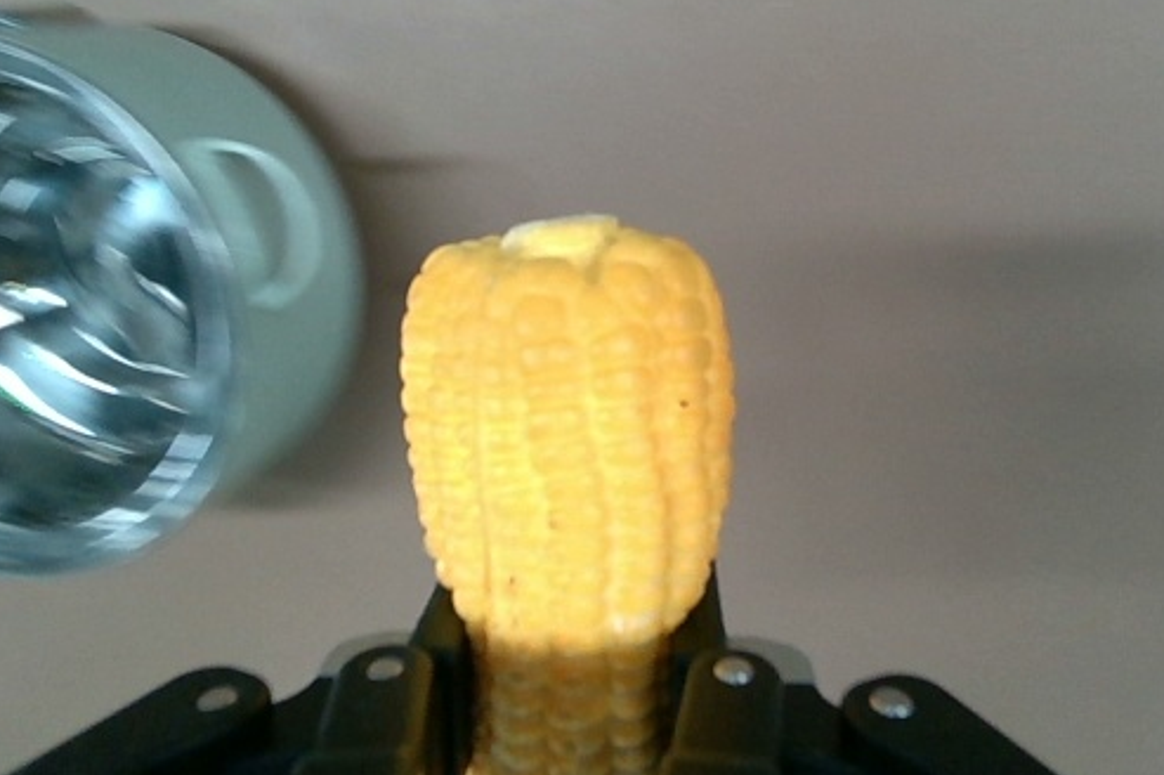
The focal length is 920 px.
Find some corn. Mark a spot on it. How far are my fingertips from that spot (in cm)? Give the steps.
Where the fingertips would meet: at (588, 601), depth ≈ 16.4 cm
Corn: at (565, 353), depth ≈ 11.9 cm
Forward = object depth − fingertip depth = 11.9 − 16.4 = -4.5 cm
Right of the fingertips ≈ 0.0 cm
Down from the fingertips ≈ -4.9 cm
Total distance = √(forward² + right² + down²) = √((-4.5)² + 0.0² + (-4.9)²) = 6.7 cm
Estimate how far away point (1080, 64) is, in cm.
43.2
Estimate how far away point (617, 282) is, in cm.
12.3
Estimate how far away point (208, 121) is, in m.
0.40
